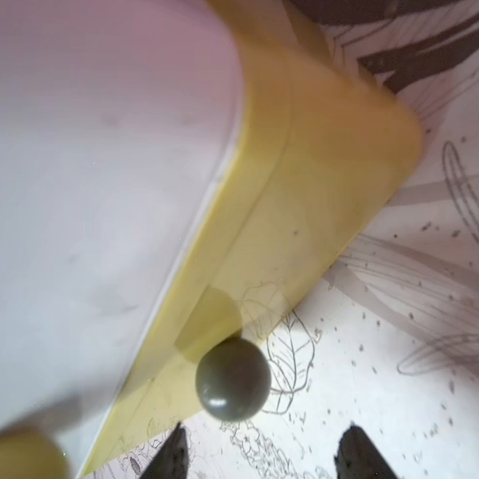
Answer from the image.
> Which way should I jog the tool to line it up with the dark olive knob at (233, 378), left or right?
Left, judging by the image.
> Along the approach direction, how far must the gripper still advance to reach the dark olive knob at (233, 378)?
I'd say 2.3 cm.
